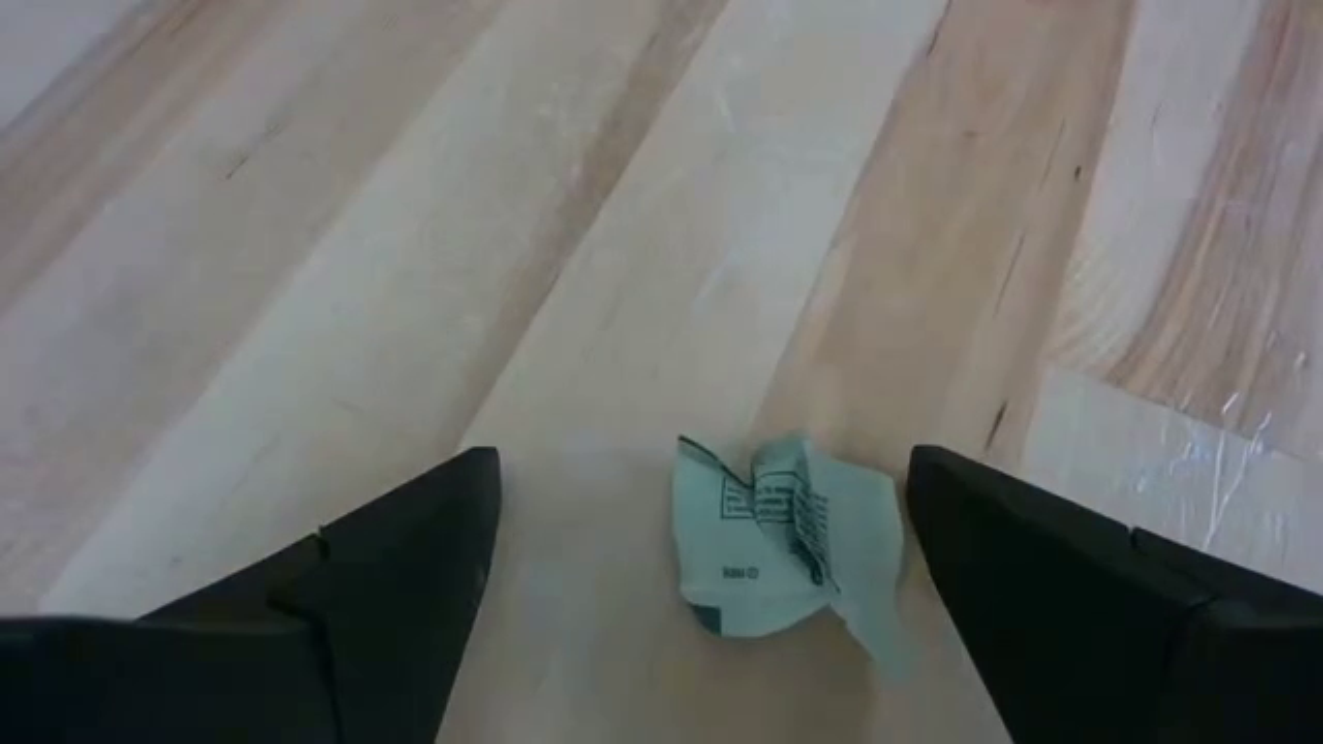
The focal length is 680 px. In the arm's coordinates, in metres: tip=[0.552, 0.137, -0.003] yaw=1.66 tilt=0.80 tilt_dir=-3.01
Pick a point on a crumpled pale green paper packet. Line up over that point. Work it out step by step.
Crumpled pale green paper packet: pixel (786, 532)
Where the gripper would land: (722, 483)
Error right in the picture ≈ 0.009 m
Error up in the picture ≈ -0.009 m
Picture right, in the arm's axes = (cos(yaw), sin(yaw)) = (cos(1.66), sin(1.66)) = (-0.089, 0.996)
Picture up, in the arm's axes = (-sin(yaw), cos(yaw)) = (-0.996, -0.089)
Move = error right × picture right + error up × picture up = 0.009 × (-0.089, 0.996) + (-0.009) × (-0.996, -0.089) = (0.008, 0.010) m
Target = tip + move = (0.552, 0.137) + (0.008, 0.010) = (0.560, 0.147) m
Length of the move = √(0.008² + 0.010²) = 0.013 m
Lined up before the move (within 0.02 m)? 0.013 < 0.02, so yes
